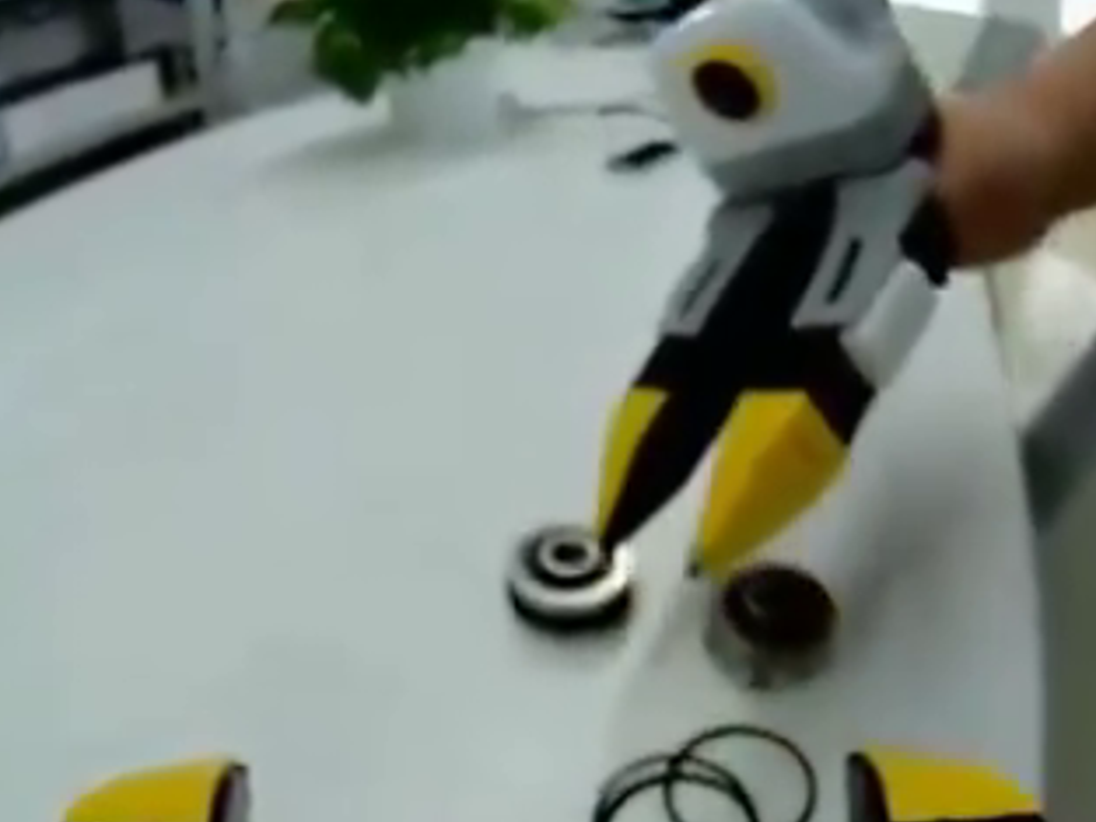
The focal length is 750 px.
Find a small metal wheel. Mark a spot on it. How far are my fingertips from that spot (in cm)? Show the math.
Where the fingertips would meet: pixel (555, 770), depth: about 11.6 cm
Small metal wheel: pixel (565, 578), depth: about 23.4 cm
Ahead = object depth - fingertip depth = 23.4 - 11.6 = 11.8 cm
Right of the fingertips: about 0.6 cm
Down from the fingertips: about -0.8 cm
Total distance = sqrt(ahead^2 + right^2 + down^2) = sqrt(11.8^2 + 0.6^2 + (-0.8)^2) = 11.8 cm
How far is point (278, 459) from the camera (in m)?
0.33
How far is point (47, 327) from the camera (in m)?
0.49
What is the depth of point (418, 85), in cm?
80.9
